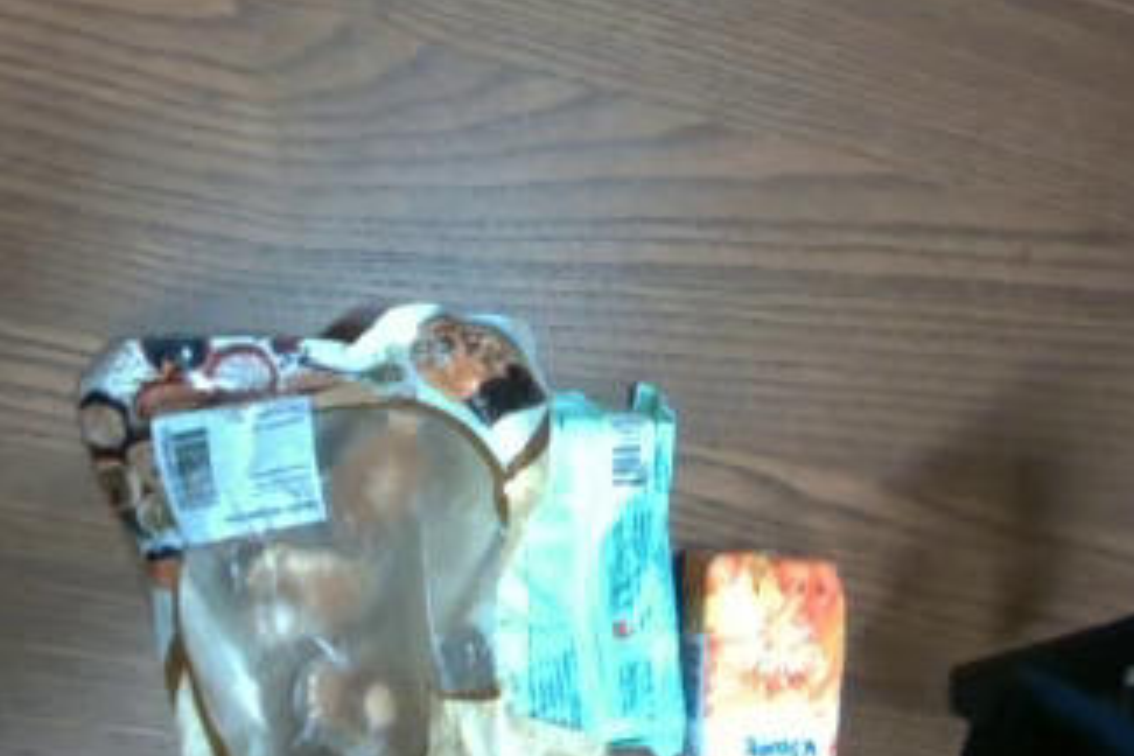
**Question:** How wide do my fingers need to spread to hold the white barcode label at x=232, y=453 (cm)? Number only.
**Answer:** 4.6

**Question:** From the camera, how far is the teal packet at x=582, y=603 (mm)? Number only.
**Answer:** 374

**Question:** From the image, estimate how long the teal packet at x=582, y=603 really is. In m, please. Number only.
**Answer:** 0.109

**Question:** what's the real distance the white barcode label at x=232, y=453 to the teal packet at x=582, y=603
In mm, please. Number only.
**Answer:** 126

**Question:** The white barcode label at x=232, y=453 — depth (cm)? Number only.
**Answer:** 34.1

